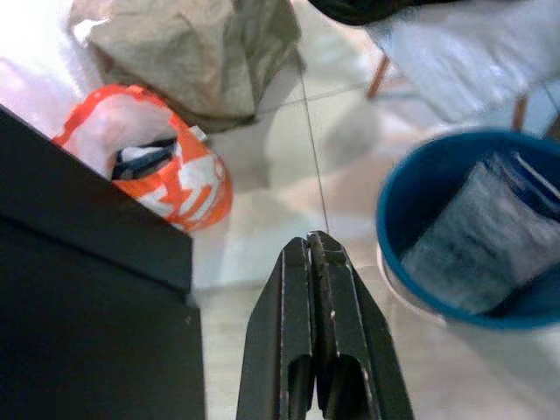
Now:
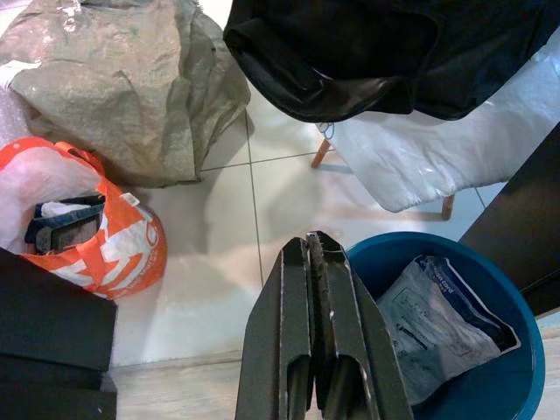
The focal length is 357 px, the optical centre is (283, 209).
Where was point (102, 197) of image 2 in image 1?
[171, 137]
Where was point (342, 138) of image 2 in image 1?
[399, 50]
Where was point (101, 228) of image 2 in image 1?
[177, 155]
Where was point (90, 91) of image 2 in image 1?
[154, 35]
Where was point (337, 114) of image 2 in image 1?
[393, 8]
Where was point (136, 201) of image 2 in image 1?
[203, 135]
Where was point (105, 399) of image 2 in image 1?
[190, 313]
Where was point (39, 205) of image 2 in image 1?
[120, 151]
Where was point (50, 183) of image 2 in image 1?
[126, 130]
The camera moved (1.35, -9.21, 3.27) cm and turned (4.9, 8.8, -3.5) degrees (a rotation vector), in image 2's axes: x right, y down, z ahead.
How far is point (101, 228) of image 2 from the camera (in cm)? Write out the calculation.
Same point in image 1: (177, 155)
Lens distortion: small
Without the rotation = (177, 155) rotated by (-4.9, -8.8, 3.5) degrees = (118, 175)
Shift in y = 175 − 228 = -53 px
Pixels from centre = 175 − 209 = -34 px
Depth = (focal length × move down − pixels from centre × move ahead) / shift = (357 × (-9.21) − (-34) × 3.27) / (-53) = (-3287.97 − (-111.18)) / (-53) = -3176.79 / (-53) = 59.9 cm
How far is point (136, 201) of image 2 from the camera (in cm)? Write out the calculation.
Same point in image 1: (203, 135)
Lens distortion: small
Without the rotation = (203, 135) rotated by (-4.9, -8.8, 3.5) degrees = (149, 157)
Shift in y = 157 − 201 = -44 px
Pixels from centre = 157 − 209 = -52 px
Depth = (focal length × move down − pixels from centre × move ahead) / shift = (357 × (-9.21) − (-52) × 3.27) / (-44) = (-3287.97 − (-170.04)) / (-44) = -3117.93 / (-44) = 70.9 cm
